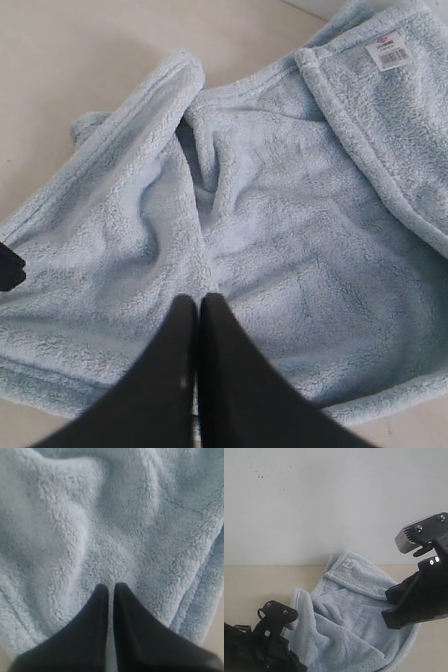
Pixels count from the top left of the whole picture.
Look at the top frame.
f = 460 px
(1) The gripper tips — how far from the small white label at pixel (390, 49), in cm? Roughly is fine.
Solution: 39
